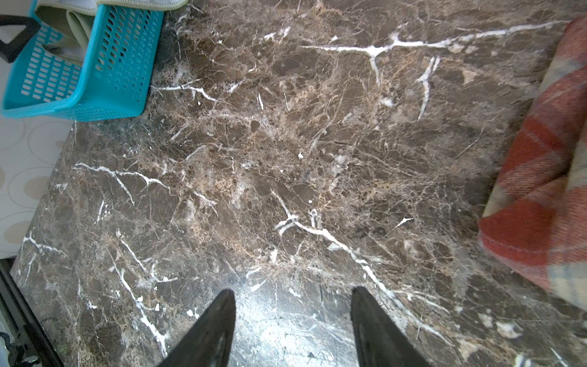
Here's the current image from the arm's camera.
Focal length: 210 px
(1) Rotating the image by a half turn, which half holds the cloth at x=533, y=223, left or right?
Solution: left
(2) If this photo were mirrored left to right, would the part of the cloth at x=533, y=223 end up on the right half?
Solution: no
